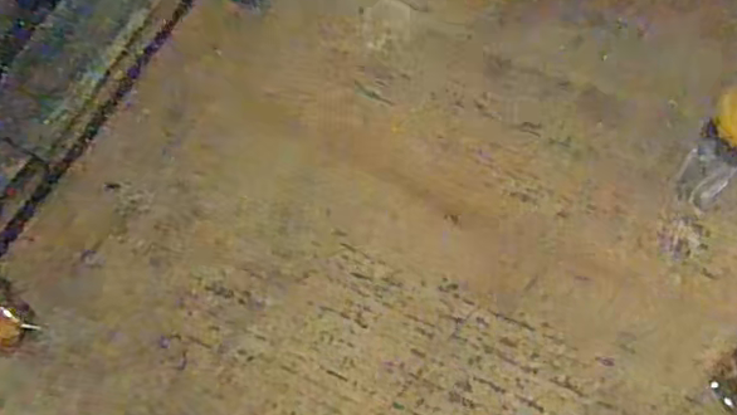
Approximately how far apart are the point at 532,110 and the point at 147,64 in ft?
1.61

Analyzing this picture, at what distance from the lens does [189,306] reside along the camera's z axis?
2.644 feet

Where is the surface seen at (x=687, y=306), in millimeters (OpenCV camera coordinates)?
(343, 106, 768)

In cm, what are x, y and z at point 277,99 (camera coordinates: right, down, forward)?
(-11.4, -13.7, 92.0)

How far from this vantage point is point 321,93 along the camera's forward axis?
92.2 cm

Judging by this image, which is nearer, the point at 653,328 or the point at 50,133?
the point at 653,328

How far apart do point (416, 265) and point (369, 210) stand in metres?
0.09

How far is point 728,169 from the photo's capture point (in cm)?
81.3

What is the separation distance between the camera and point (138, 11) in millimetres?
952

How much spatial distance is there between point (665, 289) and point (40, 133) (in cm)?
72.4

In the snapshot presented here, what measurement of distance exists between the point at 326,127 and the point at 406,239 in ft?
0.60

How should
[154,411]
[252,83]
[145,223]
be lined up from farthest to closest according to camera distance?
1. [252,83]
2. [145,223]
3. [154,411]

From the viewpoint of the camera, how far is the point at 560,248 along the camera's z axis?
0.81 metres

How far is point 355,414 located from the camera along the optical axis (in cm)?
74.2

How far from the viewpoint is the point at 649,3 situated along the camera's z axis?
927 millimetres

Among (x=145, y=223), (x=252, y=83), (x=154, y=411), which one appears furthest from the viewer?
(x=252, y=83)

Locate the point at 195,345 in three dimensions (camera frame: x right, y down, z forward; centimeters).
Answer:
(-18.4, 14.7, 78.8)

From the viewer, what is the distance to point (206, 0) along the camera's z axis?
996mm

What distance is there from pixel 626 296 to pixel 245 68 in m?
0.55

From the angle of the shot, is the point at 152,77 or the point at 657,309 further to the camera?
the point at 152,77

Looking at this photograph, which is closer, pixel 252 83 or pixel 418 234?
pixel 418 234

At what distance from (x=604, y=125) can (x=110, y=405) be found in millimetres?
637

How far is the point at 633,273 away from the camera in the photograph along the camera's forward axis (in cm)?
78.8
